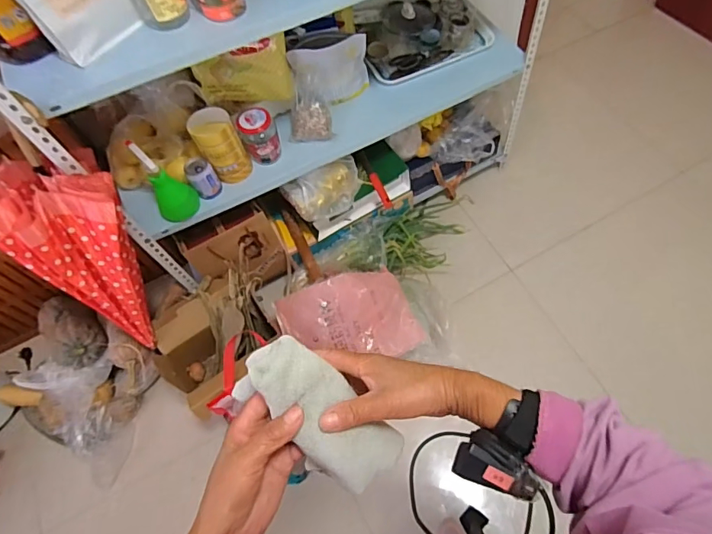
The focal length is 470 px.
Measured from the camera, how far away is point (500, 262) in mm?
1561

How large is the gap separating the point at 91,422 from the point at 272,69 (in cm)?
104.8

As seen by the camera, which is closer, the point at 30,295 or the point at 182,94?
the point at 182,94

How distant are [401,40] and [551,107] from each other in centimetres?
81.5

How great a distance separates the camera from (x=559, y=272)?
60.61 inches

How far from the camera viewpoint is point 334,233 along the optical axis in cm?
148.5

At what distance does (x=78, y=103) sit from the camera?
2.921 ft

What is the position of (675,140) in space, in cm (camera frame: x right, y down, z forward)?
(122.8, -48.5, 169.9)

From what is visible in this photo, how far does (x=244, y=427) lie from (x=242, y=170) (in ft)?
3.093

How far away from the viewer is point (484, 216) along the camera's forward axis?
166.7 centimetres

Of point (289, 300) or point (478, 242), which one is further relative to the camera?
point (478, 242)

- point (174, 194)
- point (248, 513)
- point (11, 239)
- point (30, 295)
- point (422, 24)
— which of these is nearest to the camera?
point (248, 513)

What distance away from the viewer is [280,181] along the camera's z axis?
1.292m

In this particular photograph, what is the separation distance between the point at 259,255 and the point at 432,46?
802 millimetres

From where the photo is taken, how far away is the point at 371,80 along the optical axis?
4.442 ft

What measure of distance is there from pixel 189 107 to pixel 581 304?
4.302ft

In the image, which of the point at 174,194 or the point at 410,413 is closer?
the point at 410,413

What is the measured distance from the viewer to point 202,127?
1.124 m

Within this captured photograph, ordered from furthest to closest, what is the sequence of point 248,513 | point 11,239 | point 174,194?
point 174,194 > point 11,239 > point 248,513

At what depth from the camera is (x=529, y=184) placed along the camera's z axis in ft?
5.571

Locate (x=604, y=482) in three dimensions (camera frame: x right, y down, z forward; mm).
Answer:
(192, 167, 348)

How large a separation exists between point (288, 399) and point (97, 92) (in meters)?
0.786

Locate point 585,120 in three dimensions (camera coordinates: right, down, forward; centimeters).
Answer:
(91.6, -58.2, 179.8)
